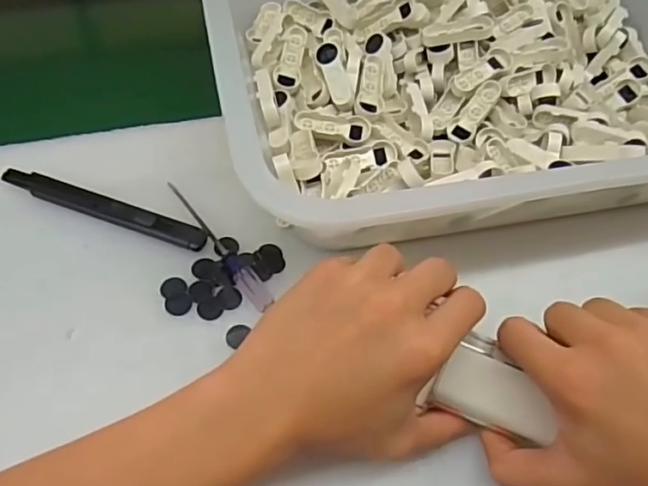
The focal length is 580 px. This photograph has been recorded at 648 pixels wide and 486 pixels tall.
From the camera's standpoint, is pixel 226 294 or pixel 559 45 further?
pixel 559 45

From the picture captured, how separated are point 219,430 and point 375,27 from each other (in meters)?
0.317

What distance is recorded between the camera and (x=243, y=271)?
34.6cm

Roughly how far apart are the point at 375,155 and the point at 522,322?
0.157m

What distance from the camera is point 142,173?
15.27 inches

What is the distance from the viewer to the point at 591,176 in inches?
13.46

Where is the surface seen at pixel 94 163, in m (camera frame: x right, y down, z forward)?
(-0.152, -0.053, 0.387)

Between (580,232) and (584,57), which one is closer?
(580,232)

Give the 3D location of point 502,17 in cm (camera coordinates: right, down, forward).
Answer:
(13.6, -17.2, 43.8)

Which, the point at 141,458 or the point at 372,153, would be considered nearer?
the point at 141,458

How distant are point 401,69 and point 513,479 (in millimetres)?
280

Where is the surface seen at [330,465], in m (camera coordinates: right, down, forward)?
(0.003, 0.114, 0.294)

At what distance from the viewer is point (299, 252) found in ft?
1.201

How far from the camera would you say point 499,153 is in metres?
0.371

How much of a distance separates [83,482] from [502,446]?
0.192 m

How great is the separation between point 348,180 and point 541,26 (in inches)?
8.06

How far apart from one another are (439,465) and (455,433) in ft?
0.071

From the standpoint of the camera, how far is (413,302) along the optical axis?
247mm

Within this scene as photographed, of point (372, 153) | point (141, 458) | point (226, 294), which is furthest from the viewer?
point (372, 153)

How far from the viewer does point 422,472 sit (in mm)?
294

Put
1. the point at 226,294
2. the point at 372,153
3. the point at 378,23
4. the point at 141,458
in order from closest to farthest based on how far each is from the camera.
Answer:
1. the point at 141,458
2. the point at 226,294
3. the point at 372,153
4. the point at 378,23

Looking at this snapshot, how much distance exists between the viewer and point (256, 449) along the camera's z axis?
0.234 metres

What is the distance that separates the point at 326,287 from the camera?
0.835ft
